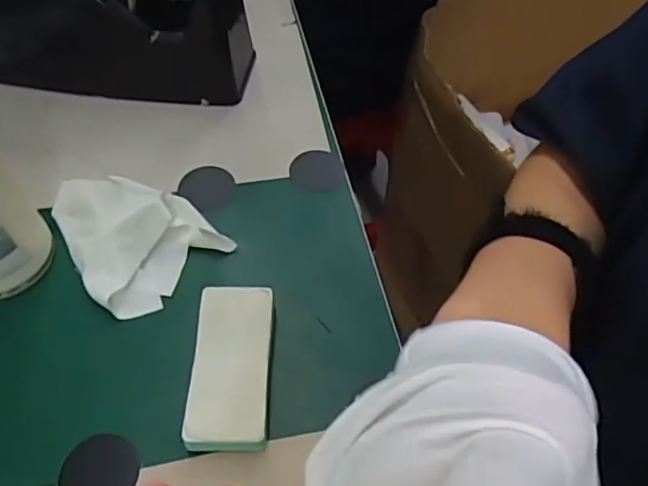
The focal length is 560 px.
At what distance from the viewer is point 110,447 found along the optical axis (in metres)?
0.278

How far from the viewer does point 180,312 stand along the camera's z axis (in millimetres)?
325

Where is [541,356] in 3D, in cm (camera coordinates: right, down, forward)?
(7.2, 3.8, 18.5)

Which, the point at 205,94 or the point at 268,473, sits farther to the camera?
the point at 205,94

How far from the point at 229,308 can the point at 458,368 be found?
0.188m

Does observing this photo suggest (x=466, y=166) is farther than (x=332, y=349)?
Yes

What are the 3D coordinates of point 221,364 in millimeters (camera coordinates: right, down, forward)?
(-53, 63, 286)

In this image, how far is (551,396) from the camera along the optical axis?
134 millimetres

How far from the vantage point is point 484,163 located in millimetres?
567

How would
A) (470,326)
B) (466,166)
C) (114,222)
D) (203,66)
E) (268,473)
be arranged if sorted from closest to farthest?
1. (470,326)
2. (268,473)
3. (114,222)
4. (203,66)
5. (466,166)

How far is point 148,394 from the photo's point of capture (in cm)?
29.6

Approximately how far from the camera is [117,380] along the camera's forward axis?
305mm

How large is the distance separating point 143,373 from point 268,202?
13.4cm

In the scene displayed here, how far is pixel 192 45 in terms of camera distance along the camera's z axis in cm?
40.0

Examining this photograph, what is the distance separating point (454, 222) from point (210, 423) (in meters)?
0.463

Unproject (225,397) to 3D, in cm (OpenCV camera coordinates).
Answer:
(-4.9, 7.7, 27.4)

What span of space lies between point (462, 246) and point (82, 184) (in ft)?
1.473

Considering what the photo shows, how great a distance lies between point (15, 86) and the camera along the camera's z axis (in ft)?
1.434

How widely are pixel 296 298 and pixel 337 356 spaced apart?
43mm

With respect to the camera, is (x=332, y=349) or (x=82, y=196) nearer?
(x=332, y=349)

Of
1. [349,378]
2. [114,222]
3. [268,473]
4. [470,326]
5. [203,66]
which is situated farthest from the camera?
[203,66]

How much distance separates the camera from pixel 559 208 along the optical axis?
28.0cm

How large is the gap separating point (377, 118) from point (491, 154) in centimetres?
33.6
